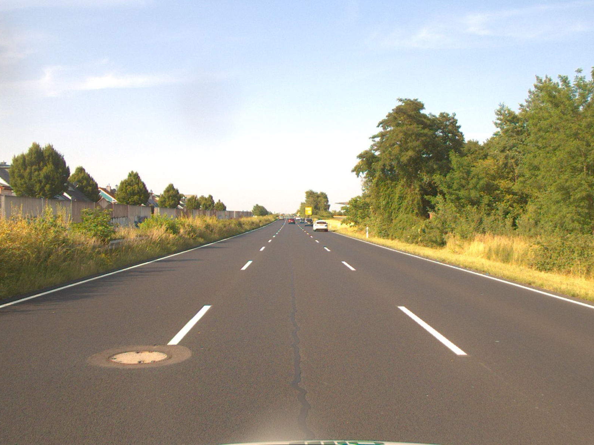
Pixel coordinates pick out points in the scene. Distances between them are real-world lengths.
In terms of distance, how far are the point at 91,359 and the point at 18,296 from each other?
621cm

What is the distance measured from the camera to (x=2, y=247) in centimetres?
1253

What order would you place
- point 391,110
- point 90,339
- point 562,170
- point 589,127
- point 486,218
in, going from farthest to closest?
point 391,110 → point 486,218 → point 562,170 → point 589,127 → point 90,339

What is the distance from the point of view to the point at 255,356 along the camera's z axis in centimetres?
678

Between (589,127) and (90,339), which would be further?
(589,127)

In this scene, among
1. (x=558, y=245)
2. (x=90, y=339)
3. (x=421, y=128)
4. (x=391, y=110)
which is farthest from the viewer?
(x=421, y=128)

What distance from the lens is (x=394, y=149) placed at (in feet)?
182

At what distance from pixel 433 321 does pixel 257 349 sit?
3.28 meters

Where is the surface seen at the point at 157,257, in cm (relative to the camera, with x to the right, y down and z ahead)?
(-573, 137, 2475)

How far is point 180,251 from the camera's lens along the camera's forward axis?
2866cm

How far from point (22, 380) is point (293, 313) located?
16.2ft

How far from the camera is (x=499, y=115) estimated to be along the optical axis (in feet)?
164

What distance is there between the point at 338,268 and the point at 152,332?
1174 cm

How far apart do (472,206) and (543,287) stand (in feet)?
104

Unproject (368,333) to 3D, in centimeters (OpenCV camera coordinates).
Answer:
(99, 146, 829)

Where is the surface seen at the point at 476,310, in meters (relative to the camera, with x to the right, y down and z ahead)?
(3.14, 1.47, 10.46)

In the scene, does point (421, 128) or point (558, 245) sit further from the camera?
point (421, 128)

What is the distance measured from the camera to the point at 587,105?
1237 inches

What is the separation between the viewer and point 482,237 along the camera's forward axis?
127 ft

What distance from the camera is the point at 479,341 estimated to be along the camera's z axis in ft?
25.5

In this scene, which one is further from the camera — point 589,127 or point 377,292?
point 589,127

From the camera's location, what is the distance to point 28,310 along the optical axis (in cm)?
1006

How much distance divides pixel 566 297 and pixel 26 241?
12.2 meters
